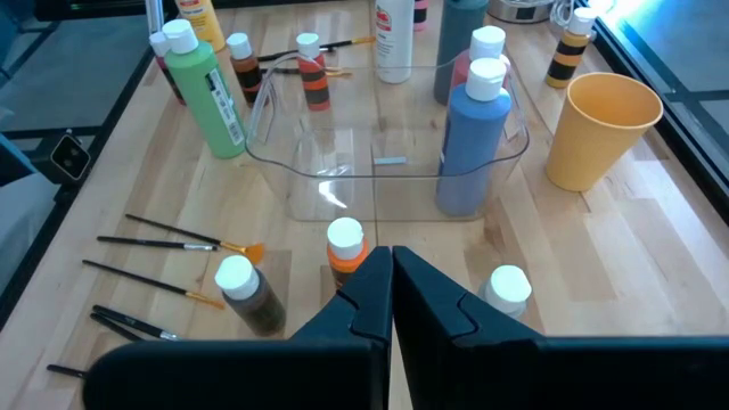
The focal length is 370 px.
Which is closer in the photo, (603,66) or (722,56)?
(603,66)

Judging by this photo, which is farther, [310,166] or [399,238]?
[310,166]

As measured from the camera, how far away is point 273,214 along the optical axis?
0.416 meters

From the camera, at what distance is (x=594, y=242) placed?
1.219ft

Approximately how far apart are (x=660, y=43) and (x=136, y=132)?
2586mm

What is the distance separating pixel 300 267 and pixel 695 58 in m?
2.510

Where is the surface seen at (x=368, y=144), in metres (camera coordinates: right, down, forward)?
(0.007, -0.074, 0.473)

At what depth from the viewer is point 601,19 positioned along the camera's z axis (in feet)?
1.911

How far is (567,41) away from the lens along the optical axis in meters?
0.469

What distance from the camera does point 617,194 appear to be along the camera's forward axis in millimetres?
404

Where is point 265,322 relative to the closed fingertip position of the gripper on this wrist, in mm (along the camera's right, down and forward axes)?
(-92, 83, 198)

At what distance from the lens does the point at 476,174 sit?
1.027ft

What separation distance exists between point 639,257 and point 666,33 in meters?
2.462

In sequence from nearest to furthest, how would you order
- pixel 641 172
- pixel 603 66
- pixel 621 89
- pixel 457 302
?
pixel 457 302
pixel 621 89
pixel 641 172
pixel 603 66

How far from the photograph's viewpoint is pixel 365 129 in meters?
0.491

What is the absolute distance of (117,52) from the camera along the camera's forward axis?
2.254 metres

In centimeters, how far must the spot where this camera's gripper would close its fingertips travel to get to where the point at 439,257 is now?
27.3

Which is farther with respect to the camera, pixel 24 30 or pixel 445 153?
pixel 24 30

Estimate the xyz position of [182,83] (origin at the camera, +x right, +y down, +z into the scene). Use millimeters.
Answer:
(-187, -123, 381)

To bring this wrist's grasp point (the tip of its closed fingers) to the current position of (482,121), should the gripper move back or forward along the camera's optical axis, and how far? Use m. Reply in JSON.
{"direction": "forward", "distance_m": 0.173}

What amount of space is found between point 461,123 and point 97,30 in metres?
3.045

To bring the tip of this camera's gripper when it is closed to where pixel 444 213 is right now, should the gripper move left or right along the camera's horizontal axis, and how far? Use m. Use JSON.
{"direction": "right", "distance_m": 0.072}

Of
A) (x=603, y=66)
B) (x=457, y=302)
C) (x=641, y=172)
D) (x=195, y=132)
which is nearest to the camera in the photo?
(x=457, y=302)

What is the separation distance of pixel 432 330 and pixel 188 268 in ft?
1.211

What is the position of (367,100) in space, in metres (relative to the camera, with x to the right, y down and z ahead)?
(0.006, -0.142, 0.521)

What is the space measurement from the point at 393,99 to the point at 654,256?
35.4cm

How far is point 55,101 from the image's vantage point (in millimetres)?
1986
